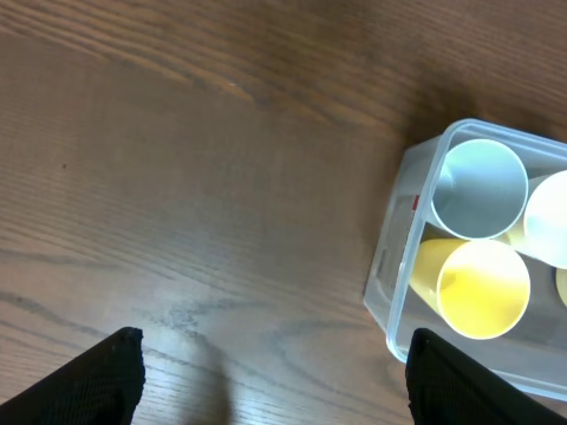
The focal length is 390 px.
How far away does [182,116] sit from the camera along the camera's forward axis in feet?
1.14

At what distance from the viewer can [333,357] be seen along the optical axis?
1.248 feet

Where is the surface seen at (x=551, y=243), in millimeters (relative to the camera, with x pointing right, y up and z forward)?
(206, -24, 301)

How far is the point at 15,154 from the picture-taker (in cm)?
33.5

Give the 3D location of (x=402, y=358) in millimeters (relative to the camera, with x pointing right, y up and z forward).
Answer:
(86, -106, 280)

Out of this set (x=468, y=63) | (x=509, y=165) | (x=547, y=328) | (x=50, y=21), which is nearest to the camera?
(x=509, y=165)

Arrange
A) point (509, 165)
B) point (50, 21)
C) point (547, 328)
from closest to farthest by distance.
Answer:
point (509, 165)
point (50, 21)
point (547, 328)

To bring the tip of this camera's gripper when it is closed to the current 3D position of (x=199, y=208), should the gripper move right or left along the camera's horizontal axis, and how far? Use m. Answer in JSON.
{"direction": "left", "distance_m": 0.075}

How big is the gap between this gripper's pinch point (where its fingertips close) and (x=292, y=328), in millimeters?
290

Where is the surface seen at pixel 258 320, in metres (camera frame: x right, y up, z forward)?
(-0.025, -0.104, 0.370)

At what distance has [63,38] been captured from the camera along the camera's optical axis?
0.33 m

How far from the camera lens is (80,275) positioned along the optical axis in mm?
348

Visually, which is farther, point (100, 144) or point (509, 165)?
point (100, 144)

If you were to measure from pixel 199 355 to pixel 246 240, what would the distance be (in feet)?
0.40

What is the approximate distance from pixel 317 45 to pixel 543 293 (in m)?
0.34

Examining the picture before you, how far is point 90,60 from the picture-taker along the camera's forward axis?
0.34m

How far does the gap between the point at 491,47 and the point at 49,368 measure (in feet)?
1.72

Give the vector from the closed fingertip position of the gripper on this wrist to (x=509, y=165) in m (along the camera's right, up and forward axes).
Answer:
(0.176, 0.069, 0.200)

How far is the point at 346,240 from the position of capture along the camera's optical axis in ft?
1.23

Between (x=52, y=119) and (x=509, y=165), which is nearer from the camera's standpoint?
(x=509, y=165)

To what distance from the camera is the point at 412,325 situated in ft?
1.25

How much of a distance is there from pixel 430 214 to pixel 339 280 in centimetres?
12.0

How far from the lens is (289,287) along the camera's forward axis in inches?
14.60

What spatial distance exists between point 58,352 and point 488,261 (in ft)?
1.27

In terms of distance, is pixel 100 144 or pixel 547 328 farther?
pixel 547 328

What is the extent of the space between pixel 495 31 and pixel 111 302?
449 mm

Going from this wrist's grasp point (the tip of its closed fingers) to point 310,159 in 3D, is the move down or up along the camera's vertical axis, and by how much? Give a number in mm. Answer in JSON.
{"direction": "up", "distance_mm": 83}
